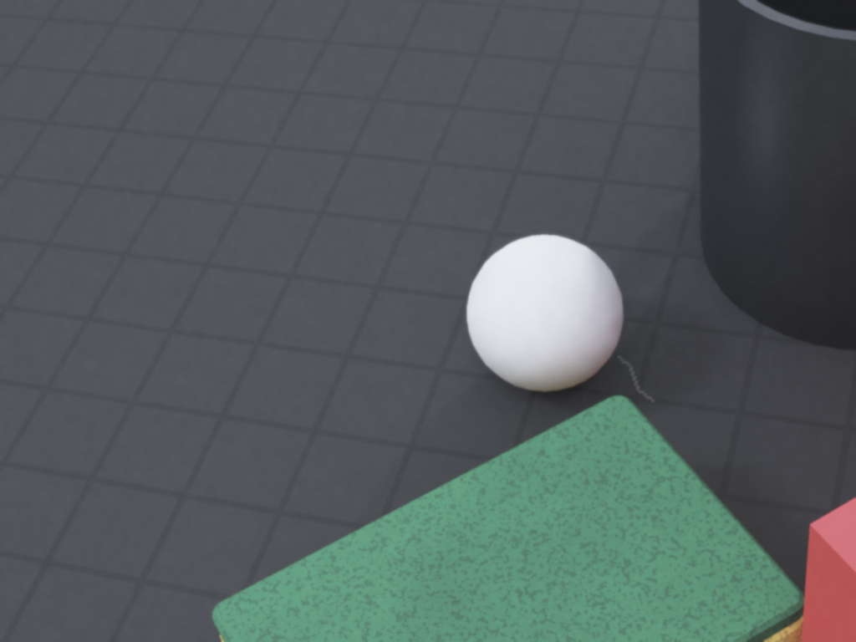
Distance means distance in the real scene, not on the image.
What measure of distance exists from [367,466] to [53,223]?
5.69 inches

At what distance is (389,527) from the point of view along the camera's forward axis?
1.162ft

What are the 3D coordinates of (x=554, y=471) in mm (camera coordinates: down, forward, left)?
(34, 359, -29)

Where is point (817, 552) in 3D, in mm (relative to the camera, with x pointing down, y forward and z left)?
(42, 291, -71)

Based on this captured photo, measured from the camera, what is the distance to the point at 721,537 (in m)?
0.341

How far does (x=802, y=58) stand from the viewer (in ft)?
1.155

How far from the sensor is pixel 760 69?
1.193 ft

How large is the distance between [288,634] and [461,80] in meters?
0.227

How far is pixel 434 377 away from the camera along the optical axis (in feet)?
1.394

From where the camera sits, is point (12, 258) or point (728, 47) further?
point (12, 258)

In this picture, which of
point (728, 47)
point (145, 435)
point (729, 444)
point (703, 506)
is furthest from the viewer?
point (145, 435)

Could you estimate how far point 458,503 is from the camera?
0.356 metres

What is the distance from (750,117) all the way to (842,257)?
4.3cm

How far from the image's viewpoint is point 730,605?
0.329 m

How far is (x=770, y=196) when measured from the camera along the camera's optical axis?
388 mm

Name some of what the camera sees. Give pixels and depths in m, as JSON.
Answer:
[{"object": "ball", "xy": [545, 313], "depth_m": 0.388}]

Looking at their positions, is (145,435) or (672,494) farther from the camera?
(145,435)
